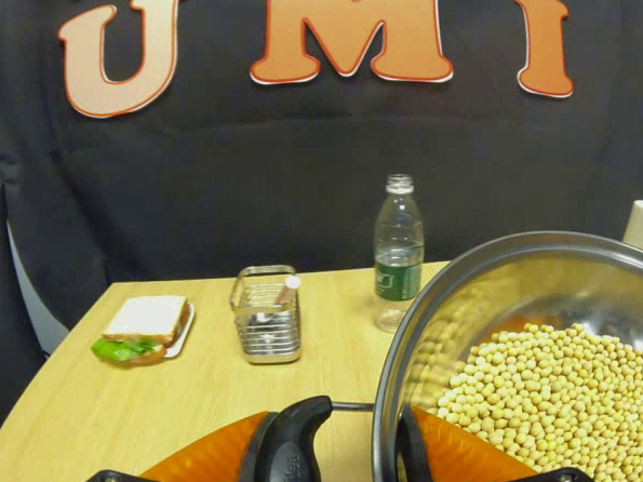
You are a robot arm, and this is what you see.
Operator: Would you say point (535, 39) is behind point (230, 445), depth-wise, from the camera's view?
Robot: yes
Operator: Estimate the distance between the camera and point (52, 217). Tell me briefly.
Robot: Roughly 0.617 m.
Operator: Could you estimate how far point (159, 278) is from the camera? Tell me briefly.
Robot: Looks like 0.771 m.
Operator: What is the true 3D distance from point (236, 386) to point (230, 445)? Tell me briefly.
Robot: approx 0.332 m
Operator: does point (447, 434) sit closer to the lens than point (236, 386) does
Robot: yes
Operator: In this picture, how far from the camera is point (592, 284)? Answer in a sentence.
Robot: That's 0.198 m.
